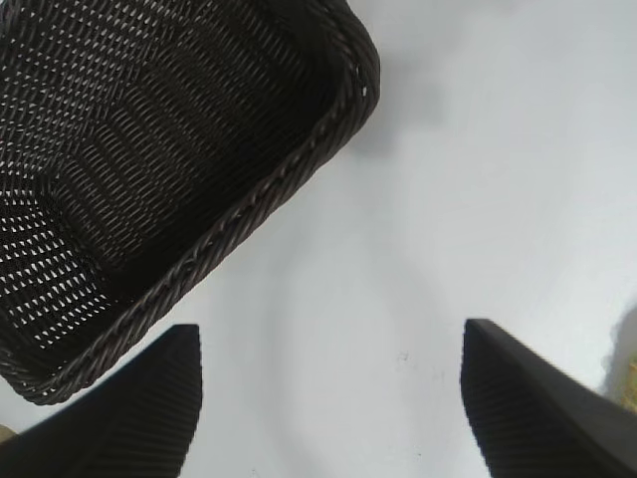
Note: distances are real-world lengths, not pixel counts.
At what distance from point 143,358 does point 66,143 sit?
343 mm

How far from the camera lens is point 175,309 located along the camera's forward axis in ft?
1.246

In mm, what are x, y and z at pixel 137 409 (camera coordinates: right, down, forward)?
(-31, 30, 86)

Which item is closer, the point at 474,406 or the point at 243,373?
the point at 474,406

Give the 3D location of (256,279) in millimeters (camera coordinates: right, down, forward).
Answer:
(-47, 37, 365)

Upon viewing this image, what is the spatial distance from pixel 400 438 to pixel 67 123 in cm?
32.5

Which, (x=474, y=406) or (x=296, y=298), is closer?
(x=474, y=406)

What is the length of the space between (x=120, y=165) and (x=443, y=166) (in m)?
0.237

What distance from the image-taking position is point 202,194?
1.204ft

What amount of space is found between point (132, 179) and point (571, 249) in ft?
1.004

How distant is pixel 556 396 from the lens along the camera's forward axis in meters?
0.084

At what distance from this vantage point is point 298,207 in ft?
1.177

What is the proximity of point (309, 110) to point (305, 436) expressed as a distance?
0.224 m

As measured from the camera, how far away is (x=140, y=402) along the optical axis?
0.087 metres

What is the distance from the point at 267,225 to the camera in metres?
0.364

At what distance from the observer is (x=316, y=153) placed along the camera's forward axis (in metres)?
0.269

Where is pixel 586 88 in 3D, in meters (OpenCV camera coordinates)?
(0.162, -0.085, 0.315)

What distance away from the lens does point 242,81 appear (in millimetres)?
365

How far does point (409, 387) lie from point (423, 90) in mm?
196

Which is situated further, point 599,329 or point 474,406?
point 599,329

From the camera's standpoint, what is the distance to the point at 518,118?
0.324 m
